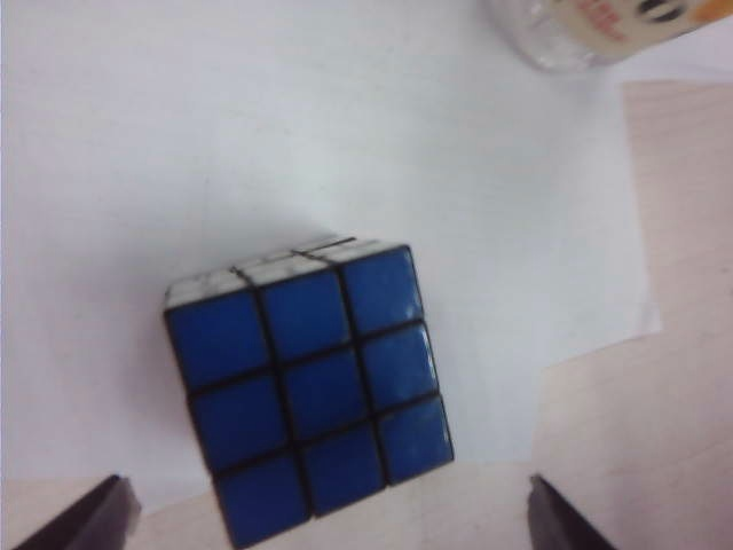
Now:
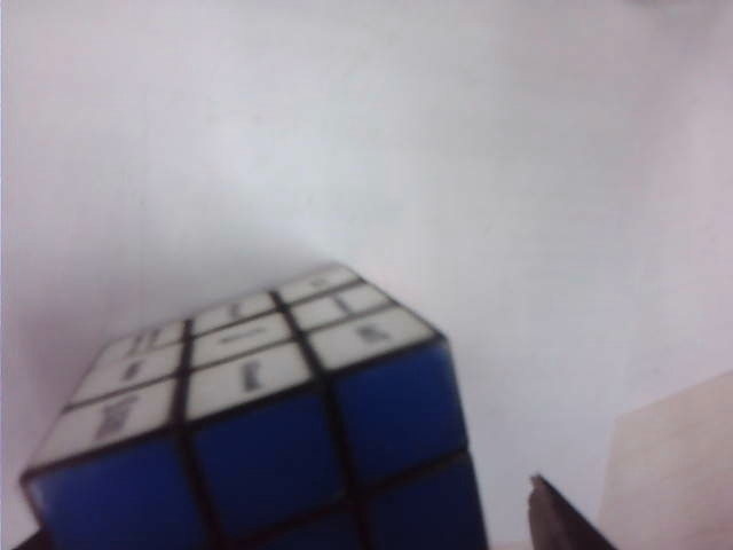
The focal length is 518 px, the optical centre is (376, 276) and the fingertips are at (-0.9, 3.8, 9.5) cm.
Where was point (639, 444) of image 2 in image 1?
[562, 389]
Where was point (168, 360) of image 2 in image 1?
[228, 278]
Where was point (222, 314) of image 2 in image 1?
[257, 260]
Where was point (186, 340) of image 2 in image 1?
[235, 271]
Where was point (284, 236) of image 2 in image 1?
[300, 212]
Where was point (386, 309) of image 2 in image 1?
[372, 243]
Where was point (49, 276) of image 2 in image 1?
[141, 225]
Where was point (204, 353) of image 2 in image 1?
[253, 270]
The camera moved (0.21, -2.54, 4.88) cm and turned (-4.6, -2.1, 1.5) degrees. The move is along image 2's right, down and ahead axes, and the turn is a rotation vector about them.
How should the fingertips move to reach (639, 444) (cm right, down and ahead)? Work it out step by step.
Match in image 1: (562, 389)
Lens distortion: small
Without the rotation = (562, 389) rotated by (4.6, 2.1, -1.5) degrees = (583, 342)
Shift in y = 342 - 444 = -102 px
Pixels from centre = 342 - 276 = 66 px
Depth = (focal length * move down - pixels from centre * move ahead) / shift = (518 * (-2.54) - 66 * 4.88) / (-102) = (-1315.72 - 322.08) / (-102) = -1637.8 / (-102) = 16.1 cm
Right of the camera = (x - centre x) * depth / focal length = (639 - 376) * 16.1 / 518 = 8.2 cm
Down from the camera = (y - centre y) * depth / focal length = (444 - 276) * 16.1 / 518 = 5.2 cm
From the fingertips = (right, down, depth) - fingertips = (8.2, 5.2, 16.1) - (-0.9, 3.8, 9.5) = (9.1, 1.4, 6.6) cm
Between the fingers? no
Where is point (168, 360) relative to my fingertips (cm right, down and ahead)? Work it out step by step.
Match in image 1: (228, 278)
Lens distortion: small
Without the rotation = (228, 278) rotated by (4.6, 2.1, -1.5) degrees = (248, 240)
Shift in y = 240 - 360 = -120 px
Pixels from centre = 240 - 276 = -36 px
Depth = (focal length * move down - pixels from centre * move ahead) / shift = (518 * (-2.54) - (-36) * 4.88) / (-120) = (-1315.72 - (-175.68)) / (-120) = -1140.04 / (-120) = 9.5 cm
Right of the camera = (x - centre x) * depth / focal length = (168 - 376) * 9.5 / 518 = -3.8 cm
Down from the camera = (y - centre y) * depth / focal length = (360 - 276) * 9.5 / 518 = 1.5 cm
From the fingertips = (right, down, depth) - fingertips = (-3.8, 1.5, 9.5) - (-0.9, 3.8, 9.5) = (-2.9, -2.3, 0.0) cm
Between the fingers? no
